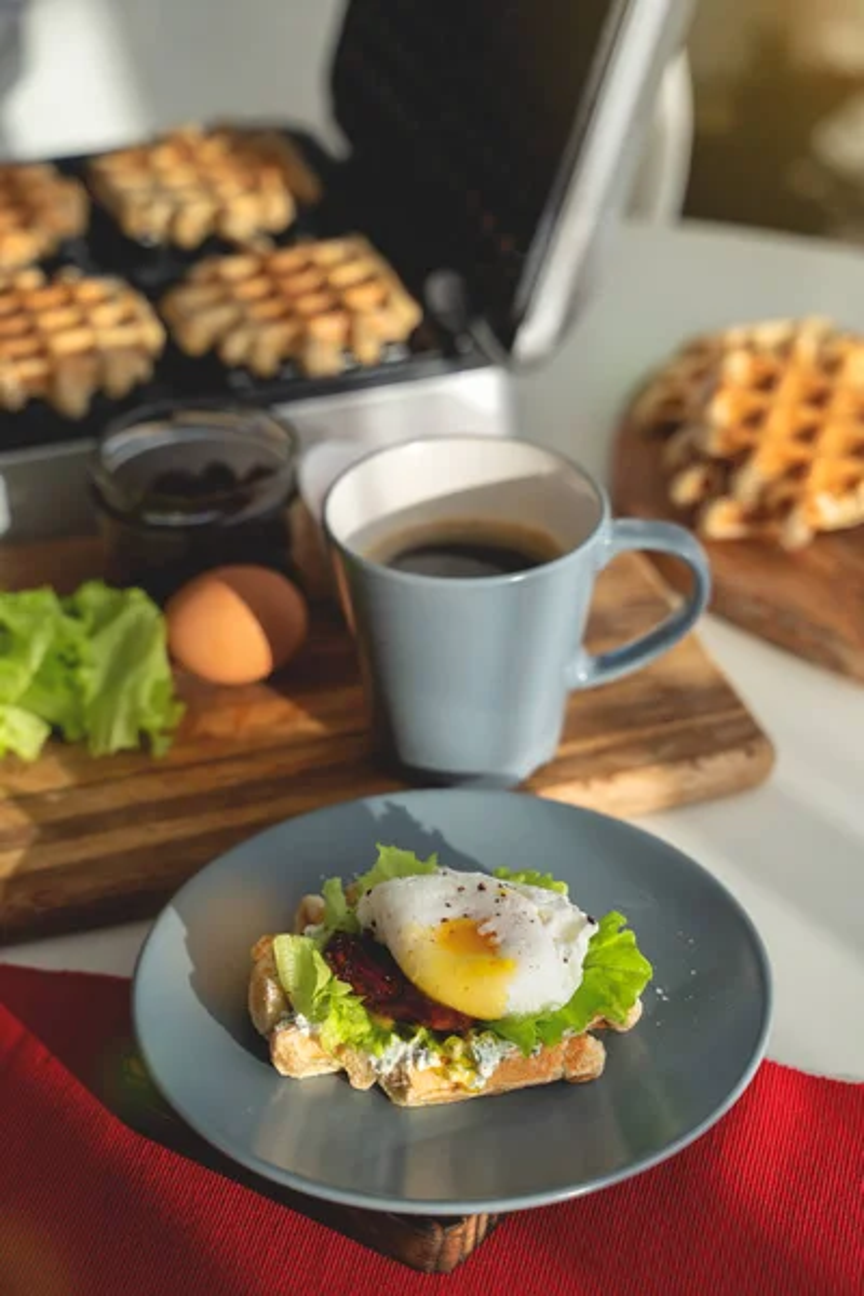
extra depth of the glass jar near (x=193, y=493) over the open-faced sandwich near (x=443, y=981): 0.24 metres.
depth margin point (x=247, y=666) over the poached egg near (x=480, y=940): 0.20 metres.
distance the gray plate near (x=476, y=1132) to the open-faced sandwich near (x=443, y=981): 0.05 metres.
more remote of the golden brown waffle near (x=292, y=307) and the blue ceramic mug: The golden brown waffle.
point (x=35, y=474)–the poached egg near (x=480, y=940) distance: 0.37 metres.
